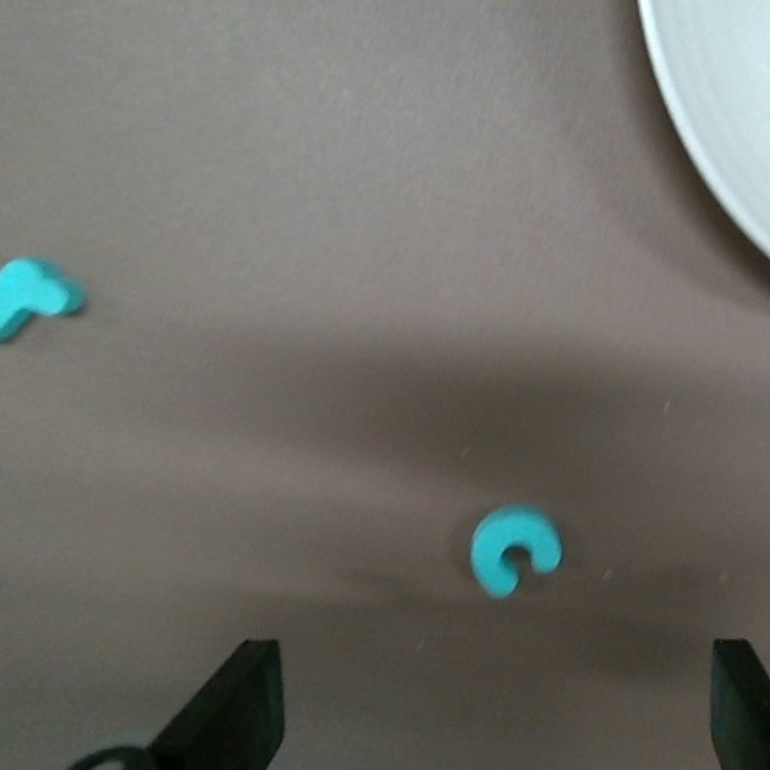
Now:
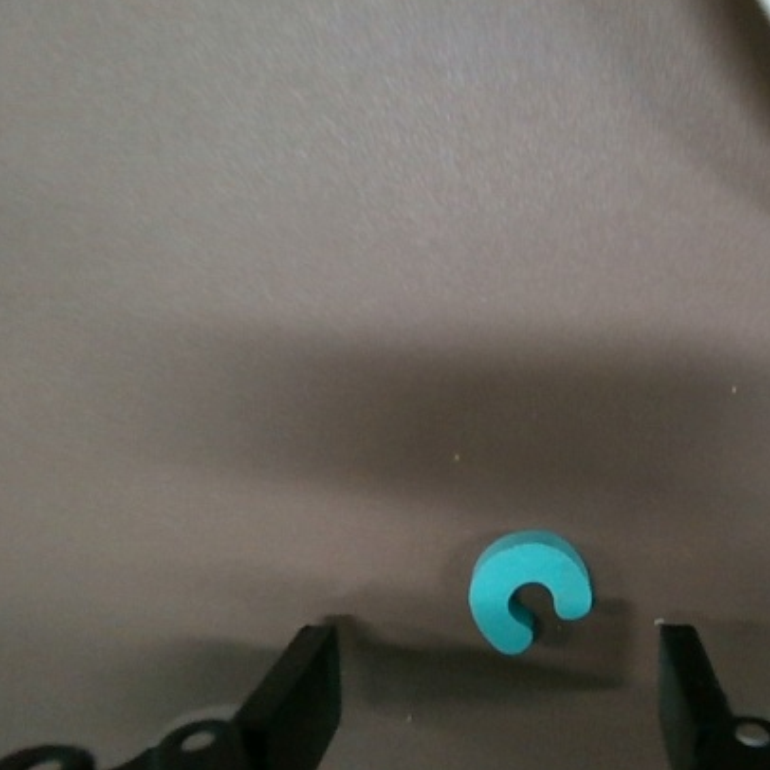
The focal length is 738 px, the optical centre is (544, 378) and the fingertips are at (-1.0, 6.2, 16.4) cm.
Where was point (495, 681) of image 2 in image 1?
[489, 618]
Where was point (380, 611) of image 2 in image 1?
[401, 565]
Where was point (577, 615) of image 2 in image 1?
[549, 569]
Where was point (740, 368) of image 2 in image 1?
[672, 390]
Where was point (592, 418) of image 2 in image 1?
[564, 423]
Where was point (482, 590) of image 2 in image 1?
[480, 550]
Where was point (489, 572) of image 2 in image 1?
[486, 536]
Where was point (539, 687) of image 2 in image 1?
[521, 622]
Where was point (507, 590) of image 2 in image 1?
[498, 550]
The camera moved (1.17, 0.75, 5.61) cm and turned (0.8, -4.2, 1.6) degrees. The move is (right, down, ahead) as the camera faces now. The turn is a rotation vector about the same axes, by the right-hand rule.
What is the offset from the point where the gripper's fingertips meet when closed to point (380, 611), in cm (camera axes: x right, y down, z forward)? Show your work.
In image 1: (401, 565)
Lens distortion: small
Corrected for the turn = (401, 565) rotated by (-0.8, 4.2, -1.6) degrees = (461, 577)
Shift in x = 461 − 380 = 81 px
Pixels from centre = 461 − 544 = -83 px
Depth = (focal length × move right − pixels from centre × move ahead) / shift = (738 × 1.17 − (-83) × 5.61) / 81 = (863.46 − (-465.63)) / 81 = 1329.09 / 81 = 16.4 cm
Right of the camera = (x − centre x) × depth / focal length = (380 − 544) × 16.4 / 738 = -3.6 cm
Down from the camera = (y − centre y) × depth / focal length = (611 − 378) × 16.4 / 738 = 5.2 cm
Offset = (right, down, depth) − fingertips = (-3.6, 5.2, 16.4) − (-1.0, 6.2, 16.4) = (-2.6, -1.0, 0.0) cm
Would closing now pinch that exact spot? maybe
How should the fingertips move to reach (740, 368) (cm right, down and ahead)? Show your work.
In image 1: (672, 390)
Lens distortion: small
Corrected for the turn = (672, 390) rotated by (-0.8, 4.2, -1.6) degrees = (729, 396)
Shift in y = 396 − 368 = 28 px
Pixels from centre = 396 − 378 = 18 px
Depth = (focal length × move down − pixels from centre × move ahead) / shift = (738 × 0.75 − 18 × 5.61) / 28 = (553.5 − 100.98) / 28 = 452.52 / 28 = 16.2 cm
Right of the camera = (x − centre x) × depth / focal length = (740 − 544) × 16.2 / 738 = 4.3 cm
Down from the camera = (y − centre y) × depth / focal length = (368 − 378) × 16.2 / 738 = -0.2 cm
Offset = (right, down, depth) − fingertips = (4.3, -0.2, 16.2) − (-1.0, 6.2, 16.4) = (5.3, -6.4, -0.2) cm
Would closing now pinch that exact spot? no
